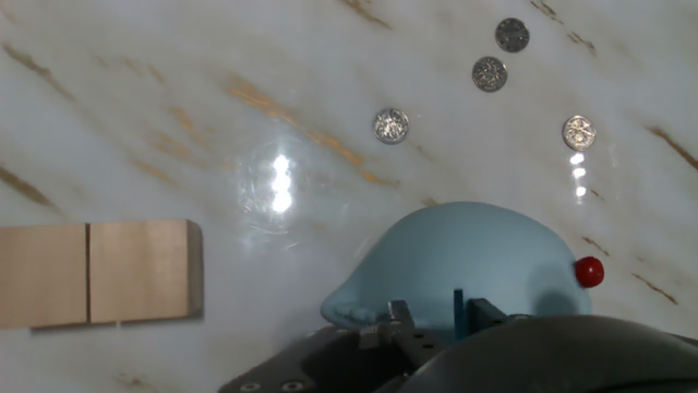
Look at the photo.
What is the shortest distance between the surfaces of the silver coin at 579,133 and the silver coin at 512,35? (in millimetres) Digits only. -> 60
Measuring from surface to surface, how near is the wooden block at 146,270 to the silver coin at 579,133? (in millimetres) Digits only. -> 251
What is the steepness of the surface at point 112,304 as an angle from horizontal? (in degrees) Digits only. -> 1
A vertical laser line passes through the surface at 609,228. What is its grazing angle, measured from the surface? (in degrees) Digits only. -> 90
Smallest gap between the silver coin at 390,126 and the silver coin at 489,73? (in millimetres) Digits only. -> 55
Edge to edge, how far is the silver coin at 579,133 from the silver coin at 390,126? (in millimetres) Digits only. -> 111
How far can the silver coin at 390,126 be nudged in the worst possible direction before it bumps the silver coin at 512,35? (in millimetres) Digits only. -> 86
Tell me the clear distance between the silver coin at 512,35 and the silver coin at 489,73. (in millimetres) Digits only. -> 9
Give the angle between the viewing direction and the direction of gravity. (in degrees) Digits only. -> 10
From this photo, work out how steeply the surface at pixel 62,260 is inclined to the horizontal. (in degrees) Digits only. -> 1
